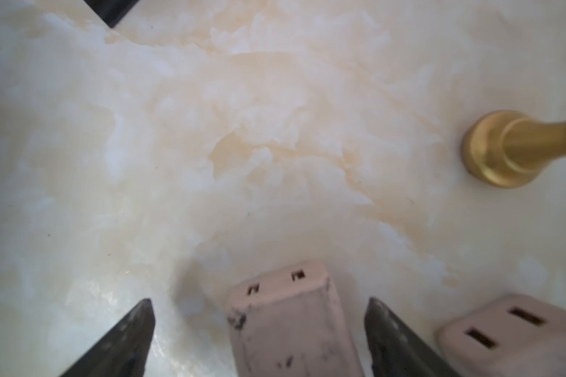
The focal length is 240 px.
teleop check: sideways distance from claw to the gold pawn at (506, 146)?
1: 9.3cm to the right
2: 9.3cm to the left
1
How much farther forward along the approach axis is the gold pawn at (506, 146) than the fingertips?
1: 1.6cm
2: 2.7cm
2
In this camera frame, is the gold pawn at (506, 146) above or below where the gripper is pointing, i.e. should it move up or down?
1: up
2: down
1
